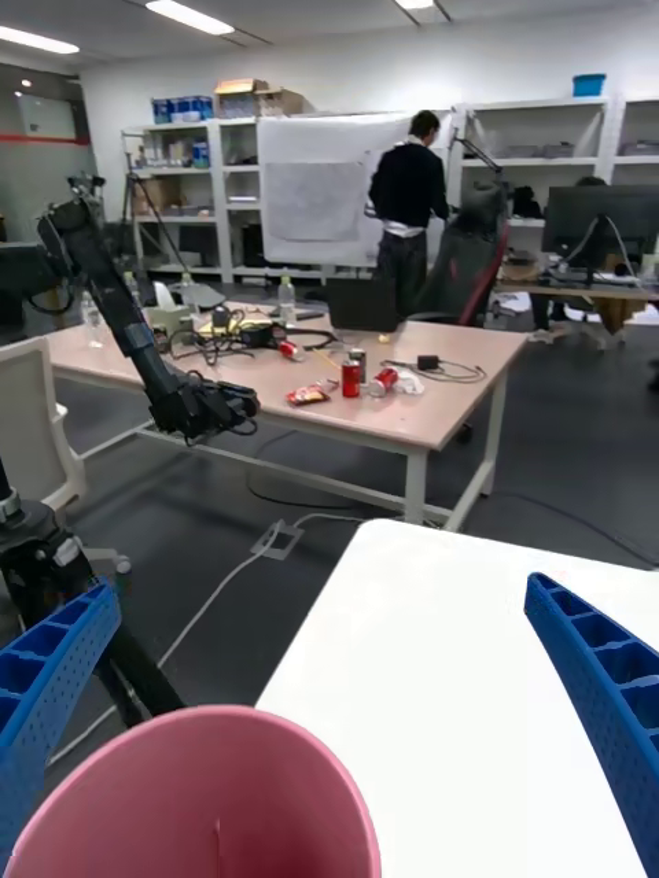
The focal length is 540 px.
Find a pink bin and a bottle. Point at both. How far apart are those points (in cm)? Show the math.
Pink bin: pixel (195, 790), depth ≈ 31.6 cm
Bottle: pixel (287, 294), depth ≈ 230.1 cm
Gap in the image plane ≈ 84.3 cm
Depth gap = 230.1 - 31.6 = 198.5 cm
Distance = √(gap in the image plane² + depth gap²) = √(84.3² + 198.5²) = 215.7 cm
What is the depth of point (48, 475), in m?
1.70
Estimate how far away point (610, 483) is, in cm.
248.2
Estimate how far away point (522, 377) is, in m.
3.80
